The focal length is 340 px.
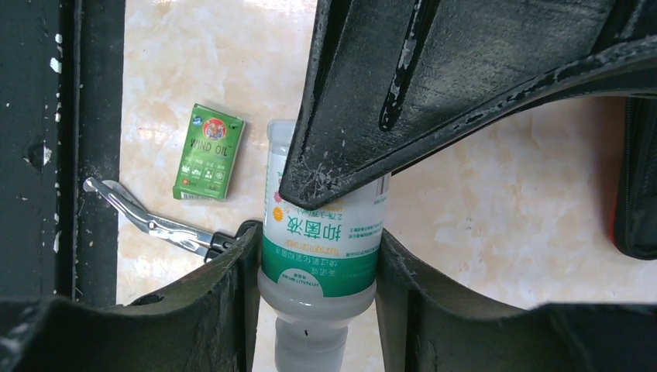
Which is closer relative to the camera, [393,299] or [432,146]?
[432,146]

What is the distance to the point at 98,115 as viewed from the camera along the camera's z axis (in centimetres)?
24.0

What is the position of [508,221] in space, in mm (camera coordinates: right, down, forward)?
(141, 26, 261)

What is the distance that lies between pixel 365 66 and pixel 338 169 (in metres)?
0.028

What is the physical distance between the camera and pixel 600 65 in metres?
0.063

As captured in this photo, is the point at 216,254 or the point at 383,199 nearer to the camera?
the point at 383,199

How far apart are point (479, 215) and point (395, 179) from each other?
2.86 inches

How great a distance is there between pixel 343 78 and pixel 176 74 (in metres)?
0.195

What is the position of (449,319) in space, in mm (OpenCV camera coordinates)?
(22, 23, 60)

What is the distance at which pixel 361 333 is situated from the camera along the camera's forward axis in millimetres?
261

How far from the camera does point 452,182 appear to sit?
0.256 meters

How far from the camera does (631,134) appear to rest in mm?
207

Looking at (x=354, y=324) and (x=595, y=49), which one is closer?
(x=595, y=49)

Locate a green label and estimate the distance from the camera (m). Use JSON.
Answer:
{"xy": [321, 248], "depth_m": 0.103}

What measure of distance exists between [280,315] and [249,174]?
5.92 inches

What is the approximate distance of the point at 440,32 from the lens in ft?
0.255

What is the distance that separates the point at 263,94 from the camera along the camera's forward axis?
243 millimetres

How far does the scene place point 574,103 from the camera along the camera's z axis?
257 mm
